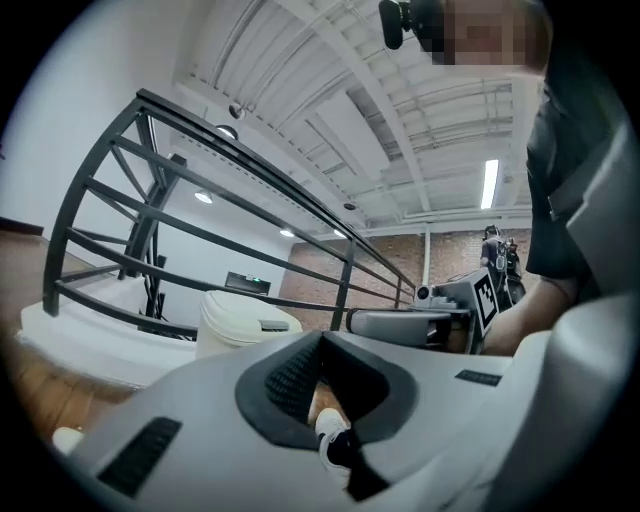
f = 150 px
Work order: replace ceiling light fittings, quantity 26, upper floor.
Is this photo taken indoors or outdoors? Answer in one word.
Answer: Indoors
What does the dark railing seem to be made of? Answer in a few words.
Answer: Painted metal, it seems
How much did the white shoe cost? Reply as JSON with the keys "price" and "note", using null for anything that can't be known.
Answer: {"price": null, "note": "The photo can't show what the shoe cost."}
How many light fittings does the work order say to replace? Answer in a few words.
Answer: 26 light fittings
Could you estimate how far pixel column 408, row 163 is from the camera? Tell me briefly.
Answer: Around 2.36 m.
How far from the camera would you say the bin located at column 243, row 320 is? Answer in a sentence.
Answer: It's 0.28 m away.
